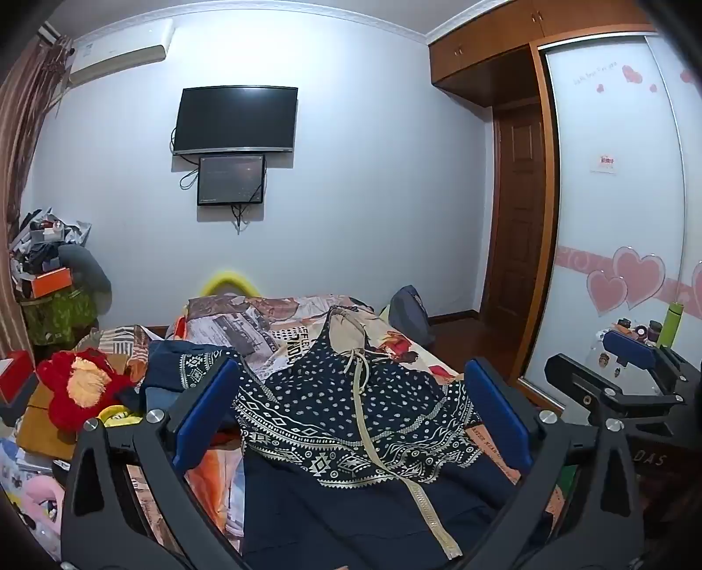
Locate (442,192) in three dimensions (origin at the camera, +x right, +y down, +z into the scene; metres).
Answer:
(0.717, -0.716, 1.971)

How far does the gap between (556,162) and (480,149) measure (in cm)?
126.2

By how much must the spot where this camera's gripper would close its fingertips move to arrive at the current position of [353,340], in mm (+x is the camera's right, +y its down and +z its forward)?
(5, 127, 606)

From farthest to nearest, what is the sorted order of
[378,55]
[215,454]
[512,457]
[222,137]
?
[378,55], [222,137], [215,454], [512,457]

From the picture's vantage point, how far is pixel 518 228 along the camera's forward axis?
1.880 metres

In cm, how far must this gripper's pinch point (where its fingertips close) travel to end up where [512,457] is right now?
8.9

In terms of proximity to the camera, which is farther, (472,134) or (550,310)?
(472,134)

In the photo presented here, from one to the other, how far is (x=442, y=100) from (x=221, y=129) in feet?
5.616

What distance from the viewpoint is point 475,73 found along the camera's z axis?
4.396ft

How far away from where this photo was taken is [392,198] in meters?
1.821

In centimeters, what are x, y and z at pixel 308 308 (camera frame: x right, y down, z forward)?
(-16.3, 9.6, 99.2)

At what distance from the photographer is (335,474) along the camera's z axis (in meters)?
0.303

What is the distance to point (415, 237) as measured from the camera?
197.3 centimetres

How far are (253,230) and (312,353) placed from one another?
3.646ft

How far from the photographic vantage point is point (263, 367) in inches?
27.86

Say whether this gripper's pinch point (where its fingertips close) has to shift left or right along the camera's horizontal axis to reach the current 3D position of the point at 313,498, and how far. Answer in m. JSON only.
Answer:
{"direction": "left", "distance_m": 0.049}

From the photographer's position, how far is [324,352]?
68.7 centimetres

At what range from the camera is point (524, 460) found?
2.38 inches

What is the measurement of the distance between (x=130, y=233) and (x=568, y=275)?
2.445 meters

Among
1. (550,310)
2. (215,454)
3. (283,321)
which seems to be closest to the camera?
(215,454)

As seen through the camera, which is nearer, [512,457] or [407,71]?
[512,457]

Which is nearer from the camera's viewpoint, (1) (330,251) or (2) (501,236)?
(1) (330,251)

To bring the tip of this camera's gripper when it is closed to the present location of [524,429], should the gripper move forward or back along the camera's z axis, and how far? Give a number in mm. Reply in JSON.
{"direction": "back", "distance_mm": 64}

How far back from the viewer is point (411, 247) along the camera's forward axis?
1.980 m

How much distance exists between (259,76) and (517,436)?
1.913 m

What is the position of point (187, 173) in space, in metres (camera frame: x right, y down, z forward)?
(-0.981, -0.647, 1.285)

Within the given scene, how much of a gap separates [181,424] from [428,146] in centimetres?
216.7
